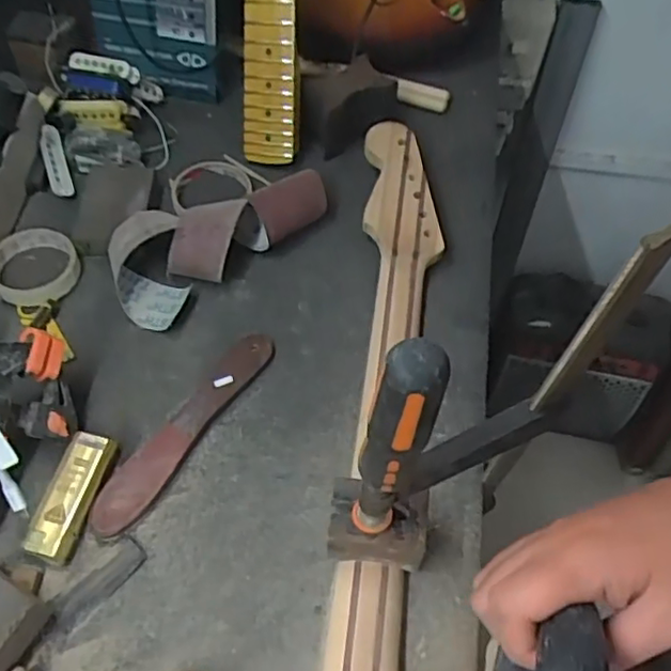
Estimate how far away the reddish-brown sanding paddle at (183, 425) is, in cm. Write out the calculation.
Opposite edges: (261, 335), (94, 535)
Actual size across the line of sight ≈ 22.8 cm
Size in pixels = sqrt((261 - 94)^2 + (535 - 335)^2) = 261 px
Focal length ≈ 660 px
Distance from the camera = focal length * actual size / size in pixels = 660 * 22.8 / 261 = 57.7 cm
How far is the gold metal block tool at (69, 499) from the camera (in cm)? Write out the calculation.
Opposite edges: (96, 435), (41, 561)
Actual size across the line of sight ≈ 11.4 cm
Size in pixels = sqrt((96 - 41)^2 + (561 - 435)^2) = 137 px
Distance from the camera = focal length * actual size / size in pixels = 660 * 11.4 / 137 = 54.9 cm
